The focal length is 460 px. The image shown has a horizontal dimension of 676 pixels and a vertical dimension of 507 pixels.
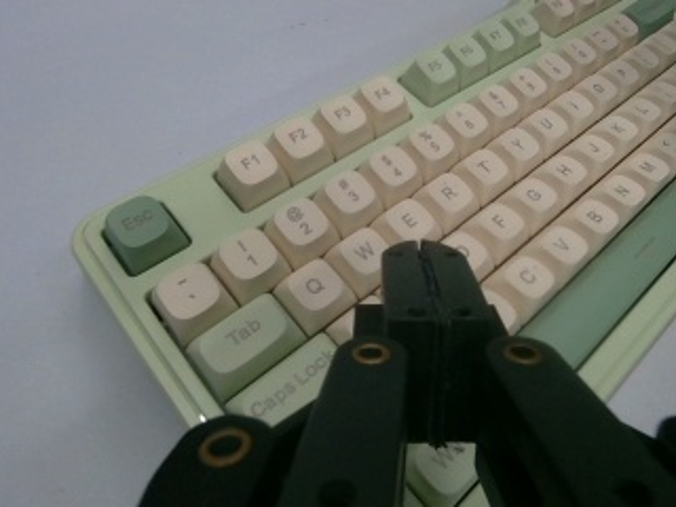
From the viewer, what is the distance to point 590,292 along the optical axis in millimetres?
136

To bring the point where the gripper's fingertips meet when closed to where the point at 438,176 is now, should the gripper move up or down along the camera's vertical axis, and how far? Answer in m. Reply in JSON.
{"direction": "up", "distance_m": 0.035}

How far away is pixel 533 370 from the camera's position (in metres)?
0.06

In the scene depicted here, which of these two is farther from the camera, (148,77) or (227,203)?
(148,77)

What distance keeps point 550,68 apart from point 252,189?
0.449 ft

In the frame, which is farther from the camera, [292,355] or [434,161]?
[434,161]

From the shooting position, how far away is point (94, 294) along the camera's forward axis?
165mm

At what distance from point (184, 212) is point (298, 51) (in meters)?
0.14

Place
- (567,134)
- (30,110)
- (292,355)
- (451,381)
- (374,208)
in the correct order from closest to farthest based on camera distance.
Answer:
(451,381), (292,355), (374,208), (567,134), (30,110)

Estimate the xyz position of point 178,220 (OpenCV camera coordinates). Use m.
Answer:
(-0.049, -0.010, 0.147)

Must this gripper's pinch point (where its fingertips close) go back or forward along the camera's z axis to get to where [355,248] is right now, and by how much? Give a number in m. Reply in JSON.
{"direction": "forward", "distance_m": 0.027}

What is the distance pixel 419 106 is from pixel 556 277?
0.09 metres

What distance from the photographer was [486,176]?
15.7cm

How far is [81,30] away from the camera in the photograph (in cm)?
25.1

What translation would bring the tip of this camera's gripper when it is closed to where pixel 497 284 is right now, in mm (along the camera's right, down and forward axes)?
(31, 2, 24)

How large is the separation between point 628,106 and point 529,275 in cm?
10.5

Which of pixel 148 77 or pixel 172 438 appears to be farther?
pixel 148 77

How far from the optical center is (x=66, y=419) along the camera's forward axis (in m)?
0.14

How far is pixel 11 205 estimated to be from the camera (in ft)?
0.61

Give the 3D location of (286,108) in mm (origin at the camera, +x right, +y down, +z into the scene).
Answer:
(-24, -69, 221)

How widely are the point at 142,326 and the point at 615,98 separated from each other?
0.659ft

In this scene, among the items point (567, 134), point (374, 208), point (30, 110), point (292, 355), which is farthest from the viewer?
point (30, 110)

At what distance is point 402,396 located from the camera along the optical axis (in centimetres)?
5.8

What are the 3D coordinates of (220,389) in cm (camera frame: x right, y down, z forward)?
(-3.0, 3.5, 11.9)

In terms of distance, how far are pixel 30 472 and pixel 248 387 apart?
71 mm

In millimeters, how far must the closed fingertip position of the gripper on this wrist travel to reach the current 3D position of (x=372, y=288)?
26

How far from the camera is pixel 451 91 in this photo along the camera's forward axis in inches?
7.18
